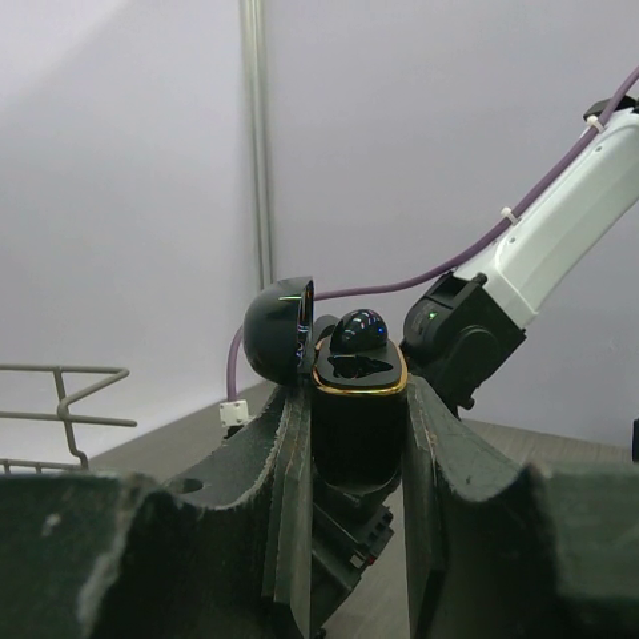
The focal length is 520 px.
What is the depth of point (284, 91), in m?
0.97
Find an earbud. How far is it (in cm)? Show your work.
Pixel: (360, 332)
Edge pixels: (334, 331), (386, 331)
Apparent span = 386 − 334 = 52 px
True span ≈ 1.4 cm
Depth = focal length × true span / apparent span = 520 × 1.4 / 52 = 14.0 cm
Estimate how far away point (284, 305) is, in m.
0.12
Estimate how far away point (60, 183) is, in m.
0.70
